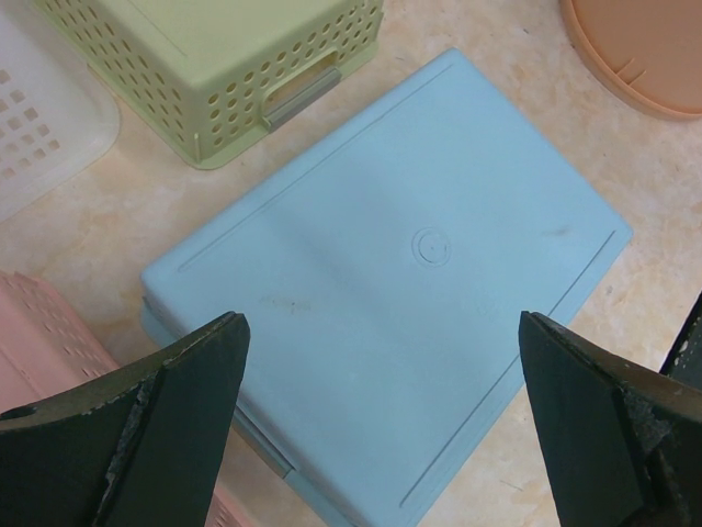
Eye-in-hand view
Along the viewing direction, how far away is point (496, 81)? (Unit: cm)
44.8 cm.

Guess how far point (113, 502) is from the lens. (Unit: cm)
I'd say 7.8 cm.

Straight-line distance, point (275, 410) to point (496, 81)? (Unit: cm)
They're about 37.1 cm apart.

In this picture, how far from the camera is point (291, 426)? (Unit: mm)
Roughly 236 mm from the viewpoint.

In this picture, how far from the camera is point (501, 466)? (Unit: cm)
About 33.9 cm from the camera.

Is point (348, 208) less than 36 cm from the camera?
yes

